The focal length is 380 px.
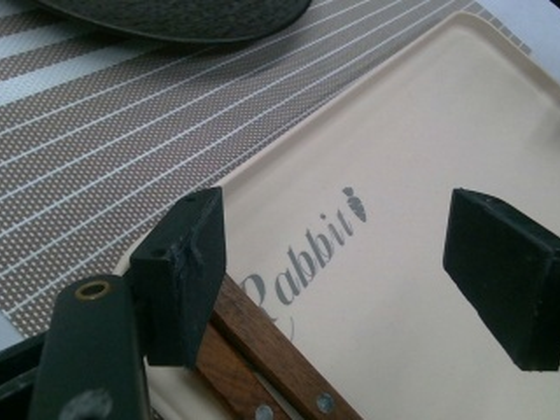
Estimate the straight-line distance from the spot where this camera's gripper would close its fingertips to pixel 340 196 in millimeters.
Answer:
85

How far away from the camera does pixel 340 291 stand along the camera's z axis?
0.169 m

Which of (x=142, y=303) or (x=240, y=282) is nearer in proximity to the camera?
(x=142, y=303)

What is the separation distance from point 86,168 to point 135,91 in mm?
49

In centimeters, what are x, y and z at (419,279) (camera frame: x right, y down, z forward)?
(7.0, 3.5, 18.7)

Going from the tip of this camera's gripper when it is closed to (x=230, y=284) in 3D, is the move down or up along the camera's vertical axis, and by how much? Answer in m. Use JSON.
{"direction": "down", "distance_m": 0.024}

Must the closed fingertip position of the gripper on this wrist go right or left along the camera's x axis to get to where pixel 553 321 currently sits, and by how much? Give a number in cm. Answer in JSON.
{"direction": "right", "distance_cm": 3.7}

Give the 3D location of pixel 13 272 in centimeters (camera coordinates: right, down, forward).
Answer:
(-9.3, 2.2, 13.6)

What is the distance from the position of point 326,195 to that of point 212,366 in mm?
104

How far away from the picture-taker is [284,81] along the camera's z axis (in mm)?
225

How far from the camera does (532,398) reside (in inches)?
6.90

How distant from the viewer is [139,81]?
0.191 m

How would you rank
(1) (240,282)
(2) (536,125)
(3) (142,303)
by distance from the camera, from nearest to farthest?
1. (3) (142,303)
2. (1) (240,282)
3. (2) (536,125)

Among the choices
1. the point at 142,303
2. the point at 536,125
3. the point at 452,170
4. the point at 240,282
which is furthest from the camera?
the point at 536,125

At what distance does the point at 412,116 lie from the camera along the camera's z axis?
24.5cm

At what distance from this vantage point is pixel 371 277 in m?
0.178

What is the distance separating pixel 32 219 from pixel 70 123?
1.87 inches

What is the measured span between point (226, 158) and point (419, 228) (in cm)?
10.8

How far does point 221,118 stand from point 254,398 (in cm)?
13.2

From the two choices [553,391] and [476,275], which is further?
[553,391]

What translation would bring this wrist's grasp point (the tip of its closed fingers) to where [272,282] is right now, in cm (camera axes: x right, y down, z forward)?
(-1.8, 2.9, 4.9)

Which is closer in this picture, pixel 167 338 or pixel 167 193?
pixel 167 338

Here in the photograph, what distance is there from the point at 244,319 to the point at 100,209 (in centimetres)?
7.6

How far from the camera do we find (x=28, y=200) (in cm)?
14.8

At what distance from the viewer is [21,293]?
0.134 meters

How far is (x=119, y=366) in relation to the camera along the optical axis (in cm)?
5.1

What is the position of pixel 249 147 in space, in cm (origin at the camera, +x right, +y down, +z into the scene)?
(-1.5, -3.2, 19.4)
